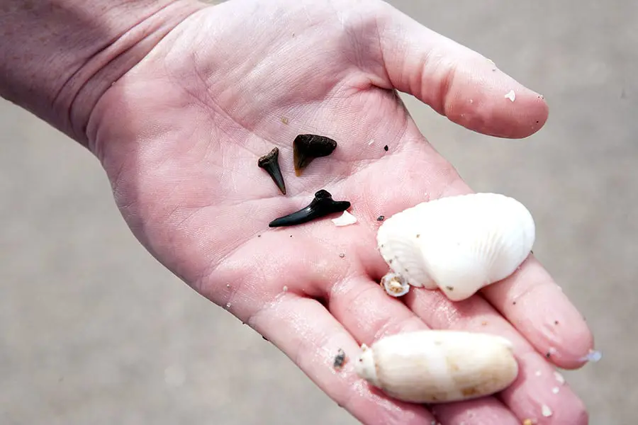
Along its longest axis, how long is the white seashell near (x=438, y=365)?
The estimate for the length of the white seashell near (x=438, y=365) is 4.7 centimetres.

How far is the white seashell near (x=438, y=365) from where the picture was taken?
The white seashell near (x=438, y=365) is at a depth of 25.8 centimetres.

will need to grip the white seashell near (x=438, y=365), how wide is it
Measured across, the white seashell near (x=438, y=365) comes to 2.0 centimetres.

